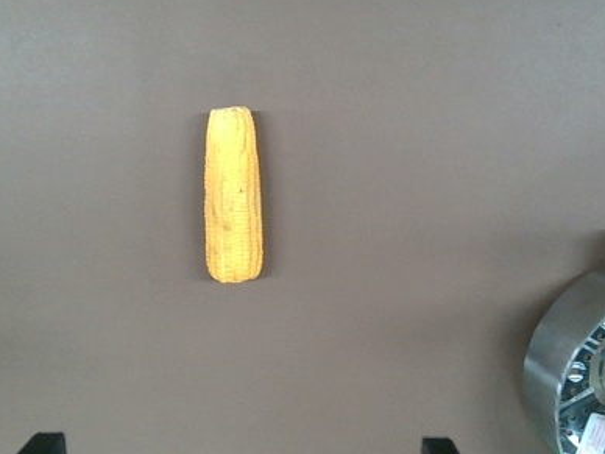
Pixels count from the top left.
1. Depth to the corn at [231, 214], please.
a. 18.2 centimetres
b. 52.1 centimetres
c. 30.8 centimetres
b
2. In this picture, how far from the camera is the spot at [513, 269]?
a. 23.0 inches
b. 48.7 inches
a
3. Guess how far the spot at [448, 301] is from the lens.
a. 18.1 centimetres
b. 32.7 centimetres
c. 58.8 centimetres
c
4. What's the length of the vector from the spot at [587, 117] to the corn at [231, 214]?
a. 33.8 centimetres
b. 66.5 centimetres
a
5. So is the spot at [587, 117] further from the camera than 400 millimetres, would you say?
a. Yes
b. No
a
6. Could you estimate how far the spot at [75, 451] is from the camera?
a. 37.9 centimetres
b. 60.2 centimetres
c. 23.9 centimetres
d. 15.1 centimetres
b
